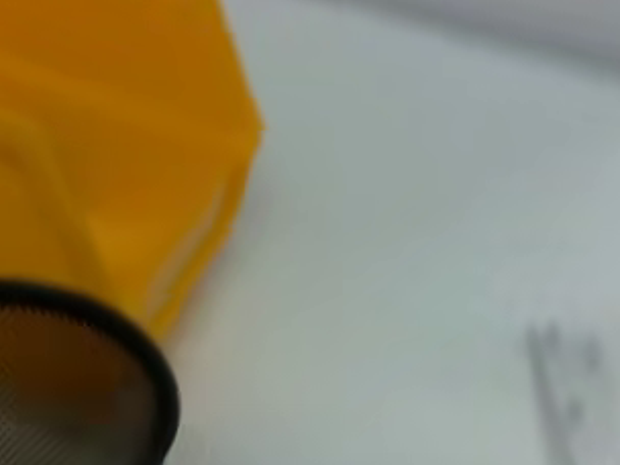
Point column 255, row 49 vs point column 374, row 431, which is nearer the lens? point column 374, row 431
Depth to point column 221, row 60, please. 18.5 inches
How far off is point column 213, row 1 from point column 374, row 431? 6.6 inches
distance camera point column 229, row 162 18.3 inches
